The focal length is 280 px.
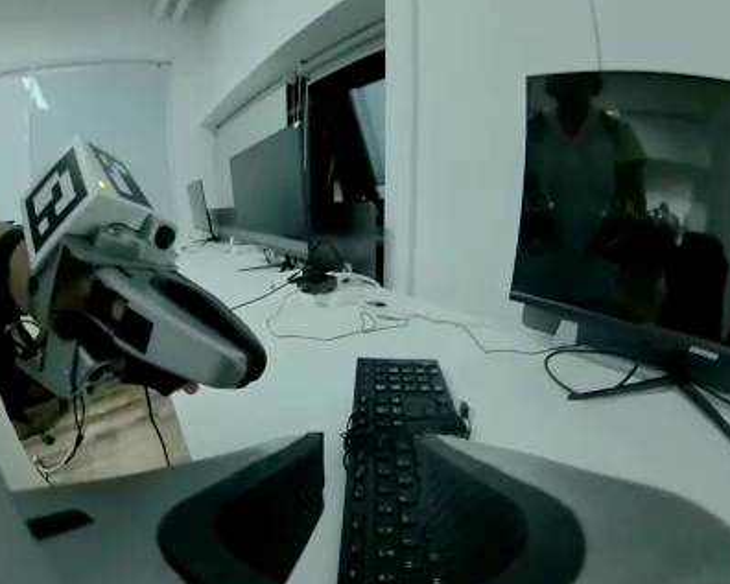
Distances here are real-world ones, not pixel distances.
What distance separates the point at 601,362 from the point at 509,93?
60.1cm

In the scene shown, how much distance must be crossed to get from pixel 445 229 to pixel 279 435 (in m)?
0.627

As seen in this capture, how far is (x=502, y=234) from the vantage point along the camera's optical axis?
0.616 metres

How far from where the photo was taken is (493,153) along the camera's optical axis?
1.918 feet

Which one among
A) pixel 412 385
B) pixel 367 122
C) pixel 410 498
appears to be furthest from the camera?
pixel 367 122

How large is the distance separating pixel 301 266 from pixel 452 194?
1.859ft

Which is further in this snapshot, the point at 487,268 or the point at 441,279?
the point at 441,279

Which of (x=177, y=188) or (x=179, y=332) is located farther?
(x=177, y=188)

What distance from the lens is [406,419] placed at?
0.297 meters

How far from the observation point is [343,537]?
179 millimetres

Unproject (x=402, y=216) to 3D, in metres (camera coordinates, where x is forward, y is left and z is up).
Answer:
(0.796, -0.110, 0.222)

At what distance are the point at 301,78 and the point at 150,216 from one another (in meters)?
1.527

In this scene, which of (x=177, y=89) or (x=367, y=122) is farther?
(x=177, y=89)

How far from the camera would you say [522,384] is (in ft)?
1.259

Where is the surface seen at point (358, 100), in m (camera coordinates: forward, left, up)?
(1.102, 0.031, 0.852)

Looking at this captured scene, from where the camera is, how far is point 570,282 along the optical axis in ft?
1.188

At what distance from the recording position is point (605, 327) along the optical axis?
330mm

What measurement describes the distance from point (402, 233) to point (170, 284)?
0.701m

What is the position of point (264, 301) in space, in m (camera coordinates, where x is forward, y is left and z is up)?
(0.744, 0.278, -0.025)

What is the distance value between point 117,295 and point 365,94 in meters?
1.284

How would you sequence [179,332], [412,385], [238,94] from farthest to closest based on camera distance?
[238,94], [412,385], [179,332]

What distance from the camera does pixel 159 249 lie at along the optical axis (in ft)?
0.605

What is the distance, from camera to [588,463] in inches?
9.16
